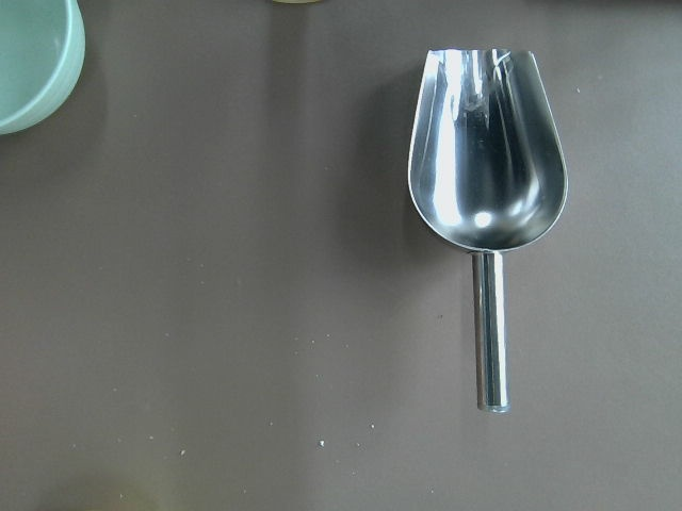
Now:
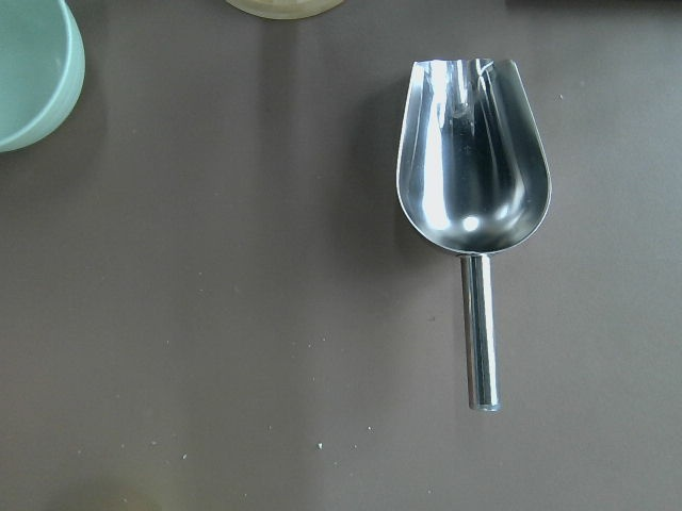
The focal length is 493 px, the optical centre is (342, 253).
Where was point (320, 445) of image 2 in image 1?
[322, 443]
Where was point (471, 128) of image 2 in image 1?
[485, 120]
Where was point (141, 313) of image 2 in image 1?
[140, 304]
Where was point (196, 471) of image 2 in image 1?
[194, 467]
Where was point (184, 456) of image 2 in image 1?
[183, 451]
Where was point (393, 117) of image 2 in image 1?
[404, 108]
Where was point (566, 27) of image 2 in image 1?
[585, 18]
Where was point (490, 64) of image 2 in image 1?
[507, 54]
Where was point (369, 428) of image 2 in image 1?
[372, 427]
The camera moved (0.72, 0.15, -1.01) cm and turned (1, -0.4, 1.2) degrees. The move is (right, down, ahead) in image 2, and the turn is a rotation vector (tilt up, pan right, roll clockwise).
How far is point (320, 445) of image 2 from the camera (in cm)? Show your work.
Match in image 1: (322, 443)
Lens distortion: small
With the camera's turn undone = (322, 443) rotated by (-1, 0.4, -1.2) degrees = (329, 453)
Shift in x = 329 - 320 = 9 px, too small to triangulate
Depth by eye ≈ 35.1 cm
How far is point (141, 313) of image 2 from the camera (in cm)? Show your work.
Match in image 1: (140, 304)
Lens distortion: small
With the camera's turn undone = (140, 304) rotated by (-1, 0.4, -1.2) degrees = (145, 317)
Shift in x = 145 - 141 = 4 px, too small to triangulate
Depth by eye ≈ 35.7 cm
